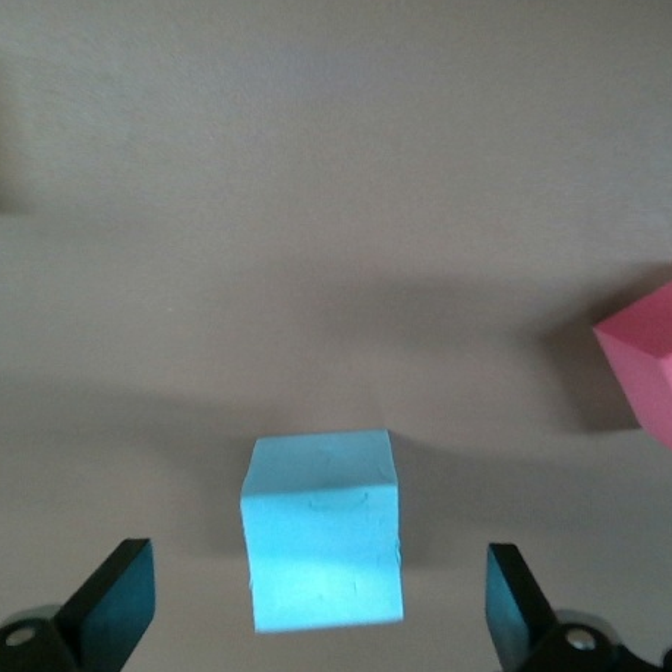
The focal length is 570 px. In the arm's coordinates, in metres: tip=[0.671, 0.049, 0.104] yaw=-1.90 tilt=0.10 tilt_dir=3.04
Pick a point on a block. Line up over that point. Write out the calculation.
Block: pixel (318, 492)
Spot straight below the gripper: (330, 457)
Offset right in the image ≈ -0.004 m
Offset up in the image ≈ -0.006 m
Image right, in the arm's axes = (cos(yaw), sin(yaw)) = (cos(-1.90), sin(-1.90)) = (-0.323, -0.946)
Image up, in the arm's axes = (-sin(yaw), cos(yaw)) = (0.946, -0.323)
Move = offset right × image right + offset up × image up = -0.004 × (-0.323, -0.946) + (-0.006) × (0.946, -0.323) = (-0.004, 0.006) m
New position = tip + move = (0.671, 0.049) + (-0.004, 0.006) = (0.667, 0.055) m
Length of the move = √((-0.004)² + 0.006²) = 0.007 m
Lined up to begin with (within 0.02 m)? 0.007 < 0.02, so yes
